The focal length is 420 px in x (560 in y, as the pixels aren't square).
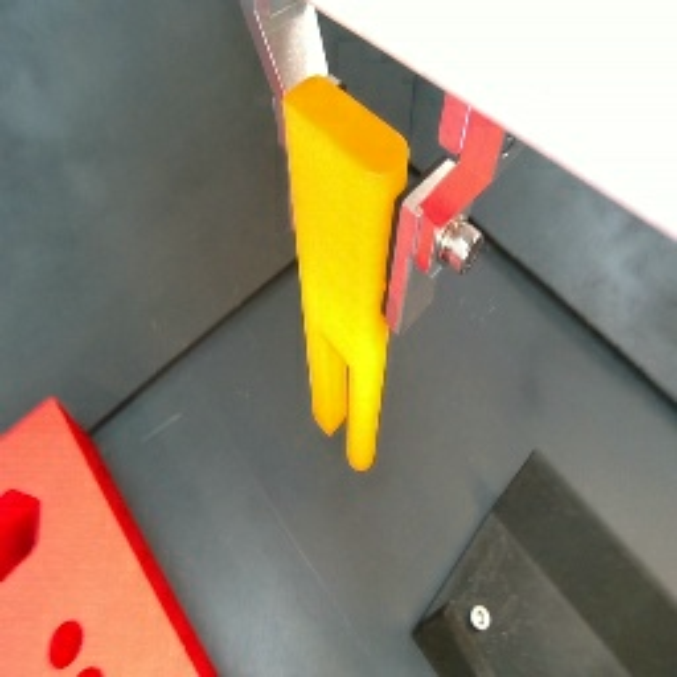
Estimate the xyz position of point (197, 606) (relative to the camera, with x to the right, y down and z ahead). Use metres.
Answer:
(-0.079, 0.117, 0.242)

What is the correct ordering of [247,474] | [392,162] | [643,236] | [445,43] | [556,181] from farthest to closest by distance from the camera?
[556,181] → [643,236] → [247,474] → [392,162] → [445,43]

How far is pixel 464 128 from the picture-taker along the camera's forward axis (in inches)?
3.71

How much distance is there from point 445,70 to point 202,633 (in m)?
0.248

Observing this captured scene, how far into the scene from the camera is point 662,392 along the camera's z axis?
12.01 inches

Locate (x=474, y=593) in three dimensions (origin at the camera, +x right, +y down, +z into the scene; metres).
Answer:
(0.085, 0.111, 0.242)

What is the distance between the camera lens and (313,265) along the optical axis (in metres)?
0.149

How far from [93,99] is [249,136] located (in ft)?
0.340

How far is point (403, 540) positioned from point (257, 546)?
91 millimetres

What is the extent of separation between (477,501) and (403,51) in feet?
0.786

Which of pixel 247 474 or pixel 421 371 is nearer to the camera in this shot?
pixel 247 474

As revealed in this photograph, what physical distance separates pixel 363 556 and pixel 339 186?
0.633 ft

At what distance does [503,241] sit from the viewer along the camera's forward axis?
1.158 feet

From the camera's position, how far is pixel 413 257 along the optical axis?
11.3cm

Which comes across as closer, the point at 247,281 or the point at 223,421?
the point at 223,421

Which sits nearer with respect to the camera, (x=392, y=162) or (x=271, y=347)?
(x=392, y=162)

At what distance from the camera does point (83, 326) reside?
0.269 m

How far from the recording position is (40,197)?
0.250m

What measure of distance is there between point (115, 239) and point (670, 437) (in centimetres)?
40.0

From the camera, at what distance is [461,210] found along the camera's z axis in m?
0.104

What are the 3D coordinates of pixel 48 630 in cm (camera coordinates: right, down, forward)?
(-13.1, 10.1, 19.1)

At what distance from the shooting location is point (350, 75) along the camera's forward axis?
35.2 centimetres

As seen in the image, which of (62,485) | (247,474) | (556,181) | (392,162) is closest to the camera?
(392,162)
